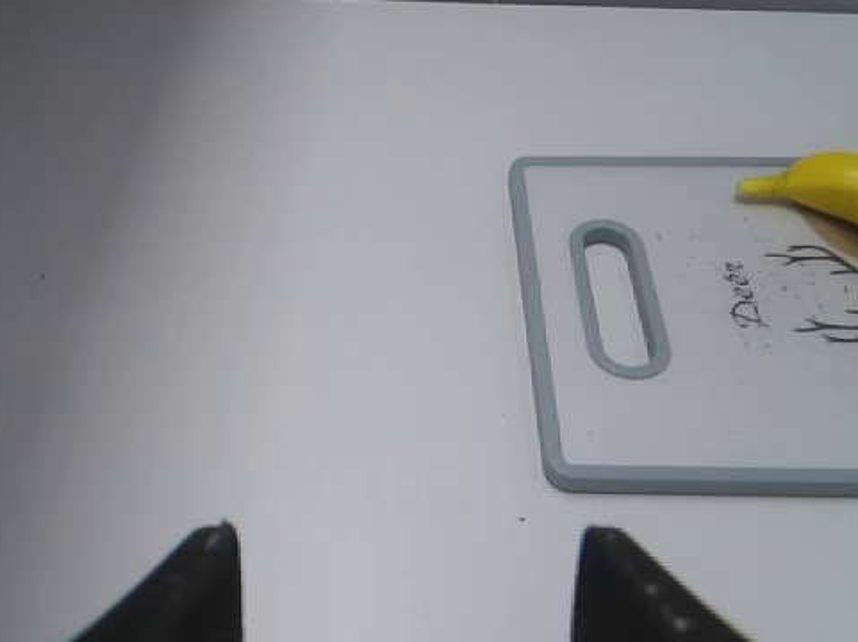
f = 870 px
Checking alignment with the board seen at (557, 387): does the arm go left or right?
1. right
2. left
1

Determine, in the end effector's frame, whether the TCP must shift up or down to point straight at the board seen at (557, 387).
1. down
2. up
1

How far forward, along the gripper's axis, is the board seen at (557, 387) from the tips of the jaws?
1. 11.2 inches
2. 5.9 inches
1

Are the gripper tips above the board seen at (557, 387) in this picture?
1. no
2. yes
1

